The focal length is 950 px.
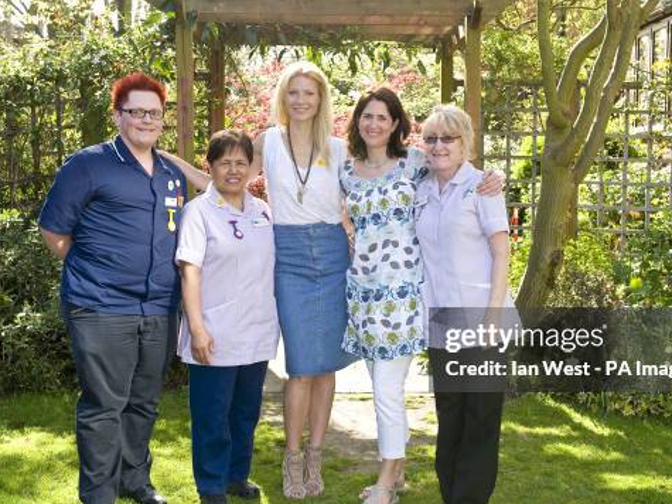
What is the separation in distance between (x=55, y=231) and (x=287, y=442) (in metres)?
1.33

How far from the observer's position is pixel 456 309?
3.59 m

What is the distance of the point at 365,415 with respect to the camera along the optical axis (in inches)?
217

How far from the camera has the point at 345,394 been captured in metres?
6.02

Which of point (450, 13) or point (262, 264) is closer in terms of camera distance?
point (262, 264)

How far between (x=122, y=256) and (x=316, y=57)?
12.1ft

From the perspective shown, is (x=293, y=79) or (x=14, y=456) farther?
(x=14, y=456)

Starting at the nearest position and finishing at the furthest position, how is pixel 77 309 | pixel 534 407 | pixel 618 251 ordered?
1. pixel 77 309
2. pixel 534 407
3. pixel 618 251

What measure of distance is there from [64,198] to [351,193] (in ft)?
3.62

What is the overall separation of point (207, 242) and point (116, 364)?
57 centimetres

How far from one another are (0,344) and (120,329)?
2.81m

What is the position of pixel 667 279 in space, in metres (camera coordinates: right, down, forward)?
(2.08, 0.17, 5.91)

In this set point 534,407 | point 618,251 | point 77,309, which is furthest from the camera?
point 618,251

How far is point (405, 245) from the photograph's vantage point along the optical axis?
12.1ft

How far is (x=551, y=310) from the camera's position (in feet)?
20.1

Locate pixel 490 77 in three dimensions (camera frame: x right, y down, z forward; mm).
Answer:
(1368, -1550, 8377)

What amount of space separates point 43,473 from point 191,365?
3.84ft

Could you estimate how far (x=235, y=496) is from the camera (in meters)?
4.05

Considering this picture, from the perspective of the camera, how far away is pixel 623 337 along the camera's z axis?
18.5 feet

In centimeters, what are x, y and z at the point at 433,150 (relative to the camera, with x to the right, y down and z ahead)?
(38, -39, 364)

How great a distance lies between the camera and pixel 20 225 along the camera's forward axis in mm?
6587

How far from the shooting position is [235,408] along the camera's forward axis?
394 cm

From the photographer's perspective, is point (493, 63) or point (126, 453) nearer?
point (126, 453)
